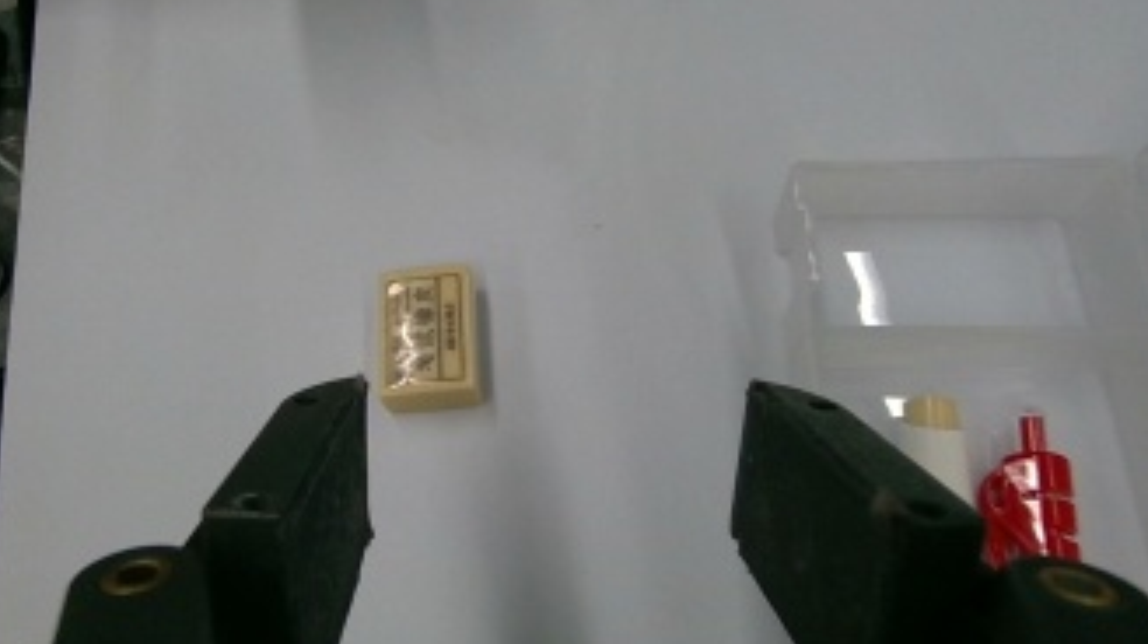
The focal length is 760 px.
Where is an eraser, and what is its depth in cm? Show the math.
Location: (432, 337)
Edge pixels: (430, 267), (430, 407)
Span in the image = 407 - 267 = 140 px
True span ≈ 3.4 cm
Depth = focal length × true span / span in the image = 760 × 3.4 / 140 = 18.5 cm
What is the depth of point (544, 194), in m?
0.202
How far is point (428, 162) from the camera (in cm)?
21.0
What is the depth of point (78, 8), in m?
0.250
